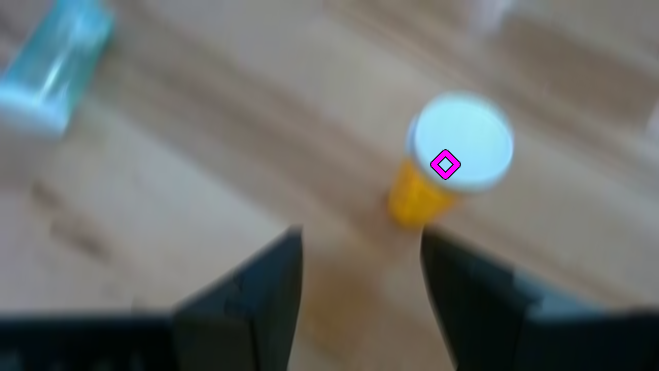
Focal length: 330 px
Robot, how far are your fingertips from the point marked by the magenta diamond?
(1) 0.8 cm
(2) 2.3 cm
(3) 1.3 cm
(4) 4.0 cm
(4) 4.0 cm
